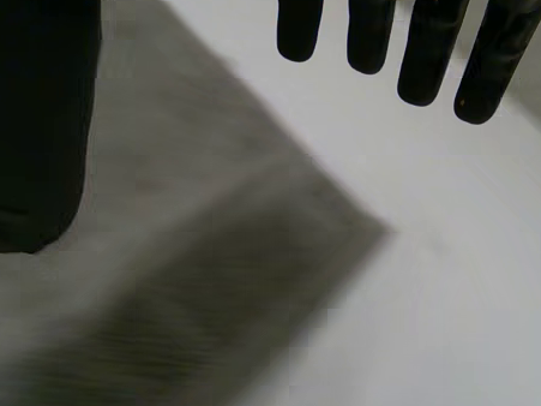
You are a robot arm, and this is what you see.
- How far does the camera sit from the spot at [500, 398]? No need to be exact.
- 30 cm
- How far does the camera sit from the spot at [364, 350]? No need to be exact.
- 27 cm
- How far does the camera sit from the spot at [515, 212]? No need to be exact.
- 45 cm
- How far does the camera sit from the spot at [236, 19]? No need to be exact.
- 43 cm
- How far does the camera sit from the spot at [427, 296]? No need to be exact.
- 32 cm
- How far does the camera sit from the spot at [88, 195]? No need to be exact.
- 25 cm
